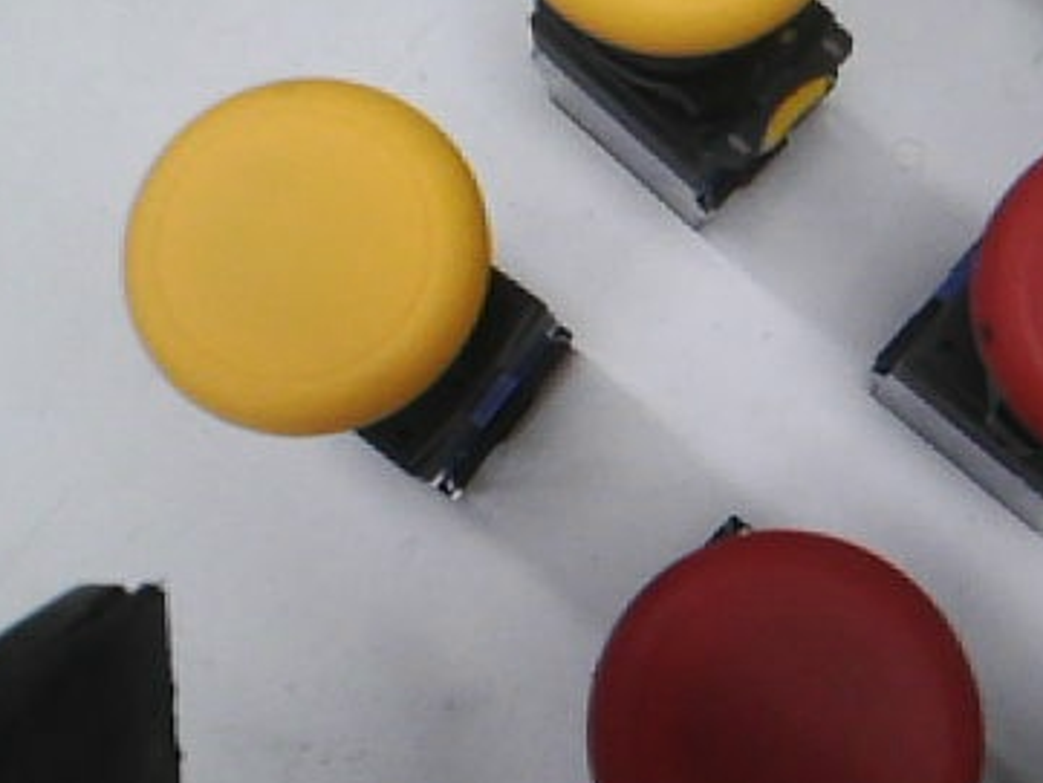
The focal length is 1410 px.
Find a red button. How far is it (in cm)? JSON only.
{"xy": [784, 712], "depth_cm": 13.6}
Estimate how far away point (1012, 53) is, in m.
0.224
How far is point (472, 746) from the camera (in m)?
0.208
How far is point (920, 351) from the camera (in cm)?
18.3
